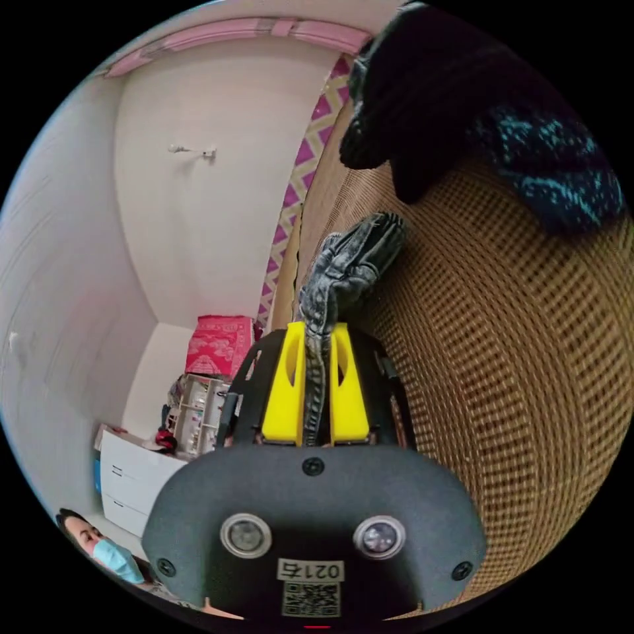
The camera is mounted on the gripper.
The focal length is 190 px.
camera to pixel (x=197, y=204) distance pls 1.48m
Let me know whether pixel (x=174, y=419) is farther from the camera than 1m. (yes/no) yes
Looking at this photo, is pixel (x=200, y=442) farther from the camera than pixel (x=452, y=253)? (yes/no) yes
